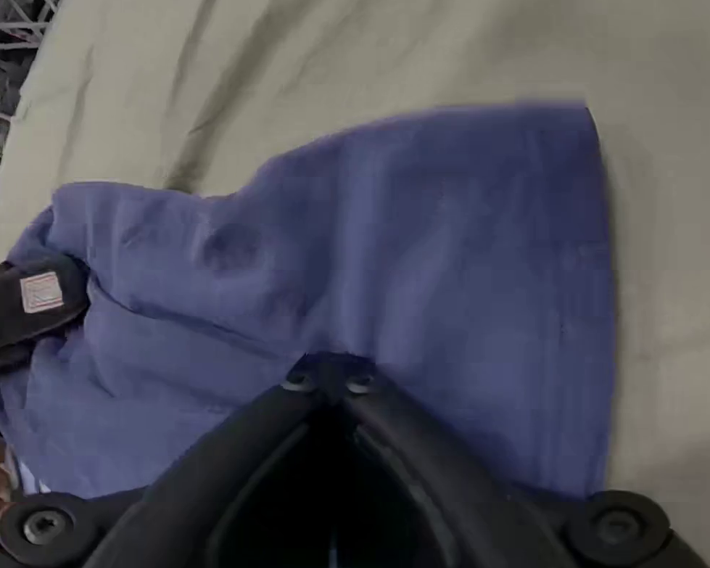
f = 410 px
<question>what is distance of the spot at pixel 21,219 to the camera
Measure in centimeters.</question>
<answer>About 48.5 centimeters</answer>
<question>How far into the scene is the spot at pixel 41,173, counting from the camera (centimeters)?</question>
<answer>About 44.2 centimeters</answer>
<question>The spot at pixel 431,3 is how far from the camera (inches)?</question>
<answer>About 5.2 inches</answer>
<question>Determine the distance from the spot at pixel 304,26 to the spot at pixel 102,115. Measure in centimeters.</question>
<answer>About 26.8 centimeters</answer>
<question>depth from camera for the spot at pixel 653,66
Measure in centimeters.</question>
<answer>About 9.0 centimeters</answer>
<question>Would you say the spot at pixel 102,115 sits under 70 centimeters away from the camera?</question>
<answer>Yes</answer>
